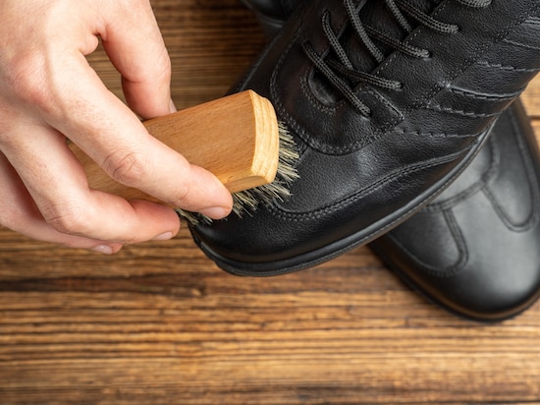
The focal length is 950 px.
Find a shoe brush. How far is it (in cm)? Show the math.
Position in the image: (220, 151)
Opposite edges: (79, 159), (295, 147)
Apparent size = sqrt((295 - 79)^2 + (159 - 147)^2) = 216 px
Physical size ≈ 10.0 cm
Distance from the camera = focal length * physical size / apparent size = 950 * 10.0 / 216 = 44.0 cm
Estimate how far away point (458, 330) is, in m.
0.594
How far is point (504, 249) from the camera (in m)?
0.571
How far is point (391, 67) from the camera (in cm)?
47.4
